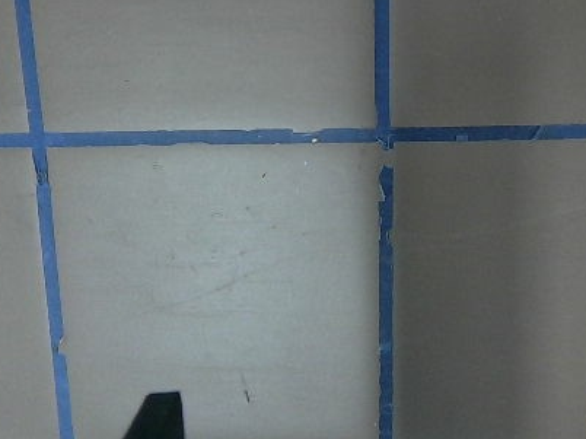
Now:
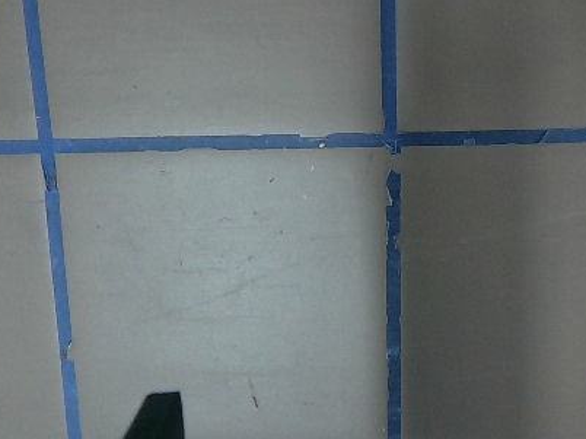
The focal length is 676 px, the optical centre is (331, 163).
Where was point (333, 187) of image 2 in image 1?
[325, 182]
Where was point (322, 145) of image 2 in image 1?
[315, 140]
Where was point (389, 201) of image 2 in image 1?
[382, 197]
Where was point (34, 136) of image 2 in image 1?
[25, 129]
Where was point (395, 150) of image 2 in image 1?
[388, 146]
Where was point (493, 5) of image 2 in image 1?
[487, 0]
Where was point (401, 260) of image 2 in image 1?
[394, 255]
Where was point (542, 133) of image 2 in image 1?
[536, 129]
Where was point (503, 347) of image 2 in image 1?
[495, 343]
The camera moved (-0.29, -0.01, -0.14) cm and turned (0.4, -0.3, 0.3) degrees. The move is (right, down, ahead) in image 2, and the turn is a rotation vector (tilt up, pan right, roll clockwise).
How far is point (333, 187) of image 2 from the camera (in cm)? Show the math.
Same point in image 1: (325, 182)
Lens distortion: small
With the camera's turn undone = (325, 182) rotated by (-0.4, 0.3, -0.3) degrees = (329, 187)
Disparity in x = 329 - 333 = -4 px, too small to triangulate
Depth ≈ 46.9 cm
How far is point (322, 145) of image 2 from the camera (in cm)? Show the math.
Same point in image 1: (315, 140)
Lens distortion: small
With the camera's turn undone = (315, 140) rotated by (-0.4, 0.3, -0.3) degrees = (318, 145)
Disparity in x = 318 - 322 = -4 px, too small to triangulate
Depth ≈ 46.4 cm
